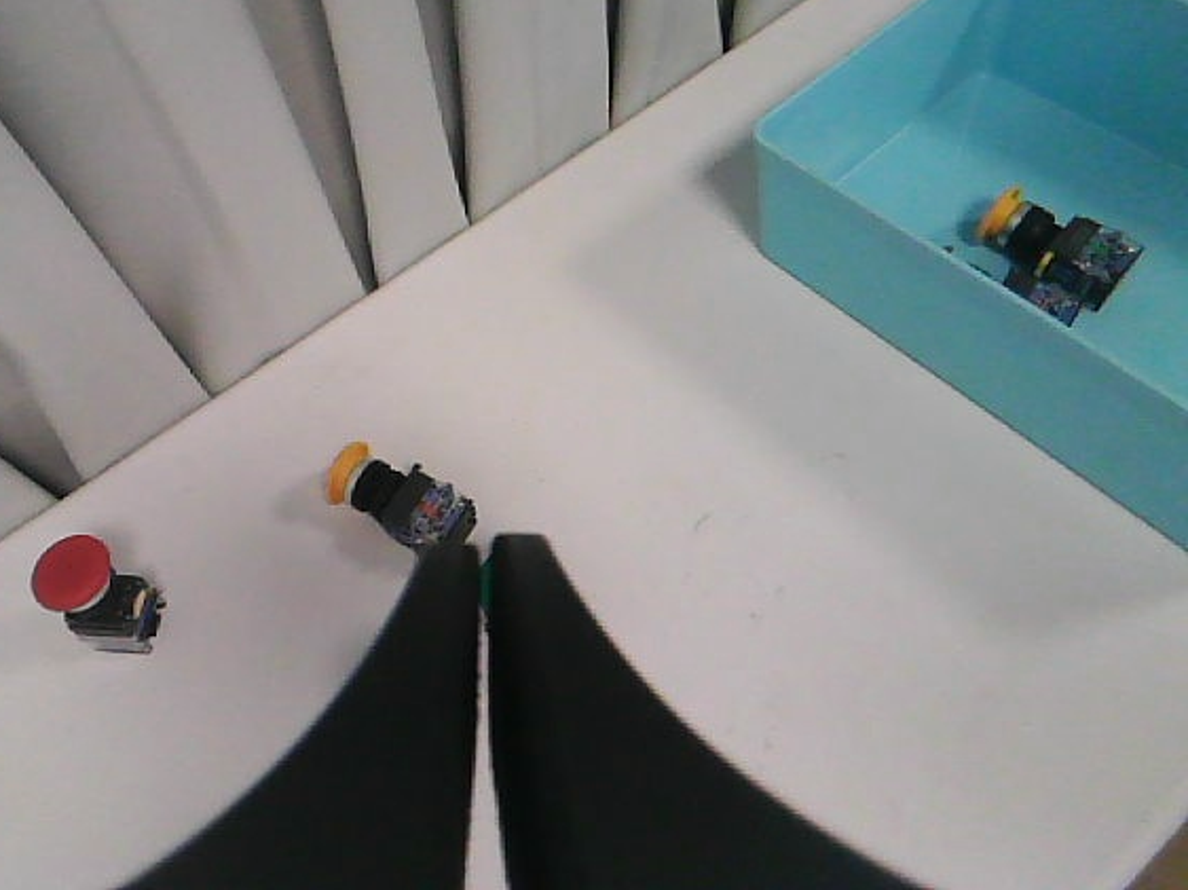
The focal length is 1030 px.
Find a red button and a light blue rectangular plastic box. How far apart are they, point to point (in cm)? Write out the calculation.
Red button: at (72, 573), depth ≈ 49.5 cm
Light blue rectangular plastic box: at (1034, 75), depth ≈ 67.3 cm
Offset in the image plane ≈ 61.3 cm
Depth offset = 67.3 - 49.5 = 17.8 cm
Straight-line distance = √(offset in the image plane² + depth offset²) = √(61.3² + 17.8²) = 63.8 cm
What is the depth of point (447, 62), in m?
0.59
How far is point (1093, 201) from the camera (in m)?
0.62
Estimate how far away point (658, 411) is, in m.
0.59
